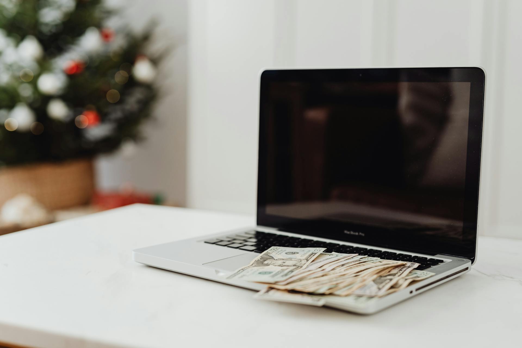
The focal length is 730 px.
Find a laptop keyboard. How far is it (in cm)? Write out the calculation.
Location: (287, 241)
Edge pixels: (204, 241), (442, 260)
Size in pixels = sqrt((442 - 204)**2 + (260 - 241)**2) = 239 px
Actual size ~ 28.7 cm
Distance = focal length * actual size / size in pixels = 730 * 28.7 / 239 = 87.7 cm
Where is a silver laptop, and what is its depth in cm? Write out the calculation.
Location: (357, 174)
Edge pixels: (135, 260), (479, 127)
Size in pixels = sqrt((479 - 135)**2 + (260 - 127)**2) = 369 px
Actual size ~ 44.8 cm
Distance = focal length * actual size / size in pixels = 730 * 44.8 / 369 = 88.6 cm
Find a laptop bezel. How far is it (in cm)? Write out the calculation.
Location: (376, 237)
Edge pixels: (258, 148), (479, 164)
Size in pixels = sqrt((479 - 258)**2 + (164 - 148)**2) = 222 px
Actual size ~ 26.2 cm
Distance = focal length * actual size / size in pixels = 730 * 26.2 / 222 = 86.2 cm
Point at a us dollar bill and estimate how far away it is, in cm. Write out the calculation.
Location: (276, 264)
Edge pixels: (227, 278), (325, 249)
Size in pixels = sqrt((325 - 227)**2 + (278 - 249)**2) = 102 px
Actual size ~ 10.6 cm
Distance = focal length * actual size / size in pixels = 730 * 10.6 / 102 = 75.9 cm
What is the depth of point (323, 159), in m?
0.94
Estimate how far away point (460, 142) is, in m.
0.82
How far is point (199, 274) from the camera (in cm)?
78.7
